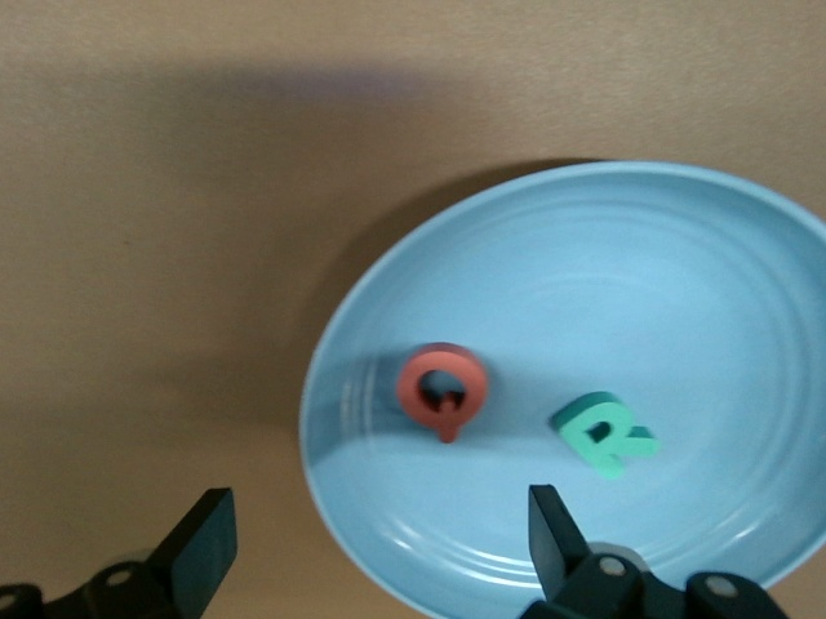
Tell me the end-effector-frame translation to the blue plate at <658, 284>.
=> 9.2 cm right / 6.8 cm up / 1.0 cm forward
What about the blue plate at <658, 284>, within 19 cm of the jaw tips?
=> yes
